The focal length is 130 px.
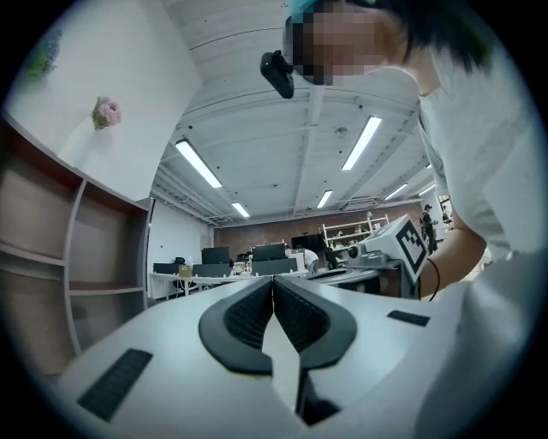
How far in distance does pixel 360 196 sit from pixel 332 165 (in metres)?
2.52

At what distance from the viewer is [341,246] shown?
13.927 feet

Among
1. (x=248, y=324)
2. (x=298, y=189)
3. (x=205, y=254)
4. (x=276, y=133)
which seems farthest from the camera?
(x=298, y=189)

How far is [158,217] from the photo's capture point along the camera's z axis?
2.77 m

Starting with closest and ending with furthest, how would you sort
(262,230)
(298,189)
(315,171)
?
(315,171)
(298,189)
(262,230)

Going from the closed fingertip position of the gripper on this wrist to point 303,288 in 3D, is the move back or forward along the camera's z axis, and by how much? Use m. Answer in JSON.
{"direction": "back", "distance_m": 0.030}

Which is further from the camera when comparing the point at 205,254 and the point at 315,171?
the point at 315,171

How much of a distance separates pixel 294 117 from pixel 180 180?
2.54 metres

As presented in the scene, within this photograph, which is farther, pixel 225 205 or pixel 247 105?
pixel 225 205

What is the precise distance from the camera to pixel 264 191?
3.49 m

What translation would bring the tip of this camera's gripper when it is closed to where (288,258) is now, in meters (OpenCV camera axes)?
(0.263, 0.668, 2.085)

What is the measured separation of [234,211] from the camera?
4419 millimetres

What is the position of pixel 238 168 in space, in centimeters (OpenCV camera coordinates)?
(-70.3, -100.8, 250.1)

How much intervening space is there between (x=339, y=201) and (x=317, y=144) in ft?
9.14

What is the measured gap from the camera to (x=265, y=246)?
92.38 inches

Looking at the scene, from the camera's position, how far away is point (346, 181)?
3.37 metres

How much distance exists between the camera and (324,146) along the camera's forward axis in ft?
6.97

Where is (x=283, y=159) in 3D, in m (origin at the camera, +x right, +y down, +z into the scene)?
(0.220, -1.142, 2.415)

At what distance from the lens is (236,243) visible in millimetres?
4525

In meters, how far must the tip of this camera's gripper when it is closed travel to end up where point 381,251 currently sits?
0.13

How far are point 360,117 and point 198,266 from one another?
389.8 cm

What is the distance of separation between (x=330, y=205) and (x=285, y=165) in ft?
8.91

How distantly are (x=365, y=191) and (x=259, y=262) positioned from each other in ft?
13.93

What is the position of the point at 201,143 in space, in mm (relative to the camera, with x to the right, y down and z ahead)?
(-1153, -1201, 1768)

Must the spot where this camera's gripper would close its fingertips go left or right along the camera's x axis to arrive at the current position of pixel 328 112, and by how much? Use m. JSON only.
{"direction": "right", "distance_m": 0.798}

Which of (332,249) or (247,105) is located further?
(332,249)

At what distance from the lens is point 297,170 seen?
277.1 cm
